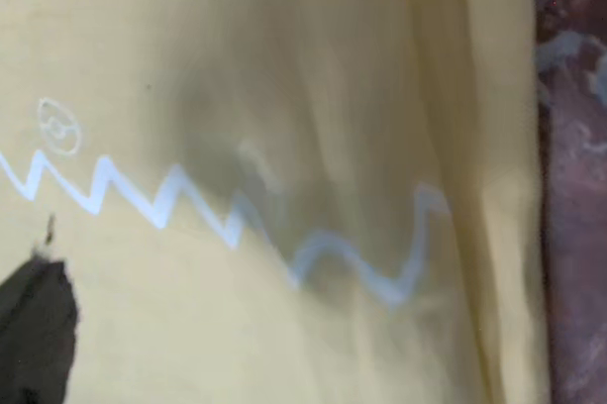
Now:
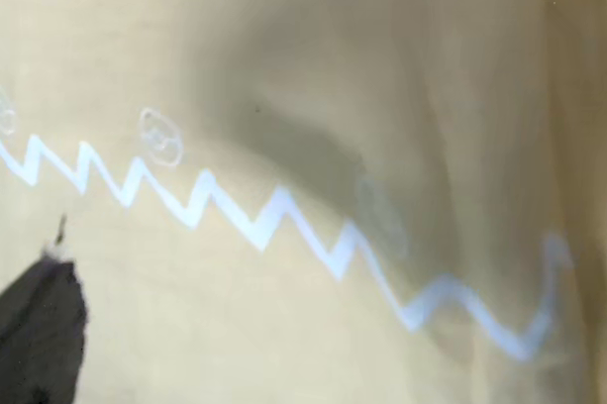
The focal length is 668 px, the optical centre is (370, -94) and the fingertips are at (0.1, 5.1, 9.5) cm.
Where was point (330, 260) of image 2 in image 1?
[225, 231]
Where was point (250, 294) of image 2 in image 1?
[153, 276]
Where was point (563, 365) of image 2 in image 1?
[441, 308]
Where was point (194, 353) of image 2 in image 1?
[106, 343]
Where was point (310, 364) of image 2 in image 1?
[219, 340]
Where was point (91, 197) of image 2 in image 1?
out of view
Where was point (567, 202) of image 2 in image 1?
[441, 154]
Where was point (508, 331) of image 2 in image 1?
[383, 277]
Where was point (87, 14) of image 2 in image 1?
out of view
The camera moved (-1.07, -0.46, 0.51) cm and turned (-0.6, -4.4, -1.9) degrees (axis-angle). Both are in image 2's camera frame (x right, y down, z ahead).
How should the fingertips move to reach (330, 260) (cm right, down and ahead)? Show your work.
Same point in image 1: (225, 231)
Lens distortion: small
Corrected for the turn = (225, 231) rotated by (0.6, 4.4, 1.9) degrees = (268, 214)
Disparity in x = 268 - 330 = -62 px
Pixels from centre = 268 - 370 = -102 px
Depth = (focal length × move right - pixels from centre × move ahead) / disparity = (668 × (-1.07) - (-102) × 0.51) / (-62) = (-714.76 - (-52.02)) / (-62) = -662.74 / (-62) = 10.7 cm
Right of the camera ≈ -0.6 cm
Down from the camera ≈ 5.3 cm
Offset = (right, down, depth) - fingertips = (-0.6, 5.3, 10.7) - (0.1, 5.1, 9.5) = (-0.7, 0.2, 1.2) cm
Would closing now pinch that exact spot? maybe
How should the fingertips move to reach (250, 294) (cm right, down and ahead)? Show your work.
Same point in image 1: (153, 276)
Lens distortion: small
Corrected for the turn = (153, 276) rotated by (0.6, 4.4, 1.9) degrees = (198, 253)
Disparity in x = 198 - 250 = -52 px
Pixels from centre = 198 - 370 = -172 px
Depth = (focal length × move right - pixels from centre × move ahead) / disparity = (668 × (-1.07) - (-172) × 0.51) / (-52) = (-714.76 - (-87.72)) / (-52) = -627.04 / (-52) = 12.1 cm
Right of the camera ≈ -2.2 cm
Down from the camera ≈ 6.6 cm
Offset = (right, down, depth) - fingertips = (-2.2, 6.6, 12.1) - (0.1, 5.1, 9.5) = (-2.3, 1.5, 2.6) cm
Would closing now pinch that exact spot? no
